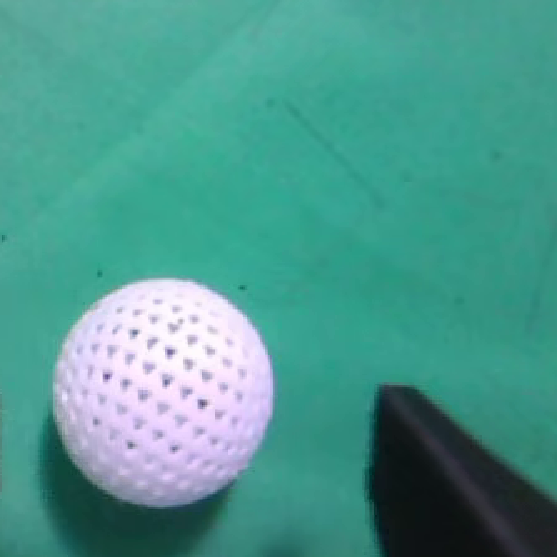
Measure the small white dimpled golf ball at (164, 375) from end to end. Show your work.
True size ~ 3.9 cm
Edge pixels: (164, 279), (164, 506)
Size in the image = 506 - 279 = 227 px
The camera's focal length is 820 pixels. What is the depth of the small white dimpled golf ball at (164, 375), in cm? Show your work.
Distance from the camera = focal length * true size / size in the image = 820 * 3.9 / 227 = 14.1 cm
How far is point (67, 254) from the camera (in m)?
0.171
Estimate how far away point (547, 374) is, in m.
0.180
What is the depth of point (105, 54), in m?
0.171
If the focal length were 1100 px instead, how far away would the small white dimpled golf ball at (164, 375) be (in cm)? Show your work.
Distance from the camera = focal length * true size / size in the image = 1100 * 3.9 / 227 = 18.9 cm
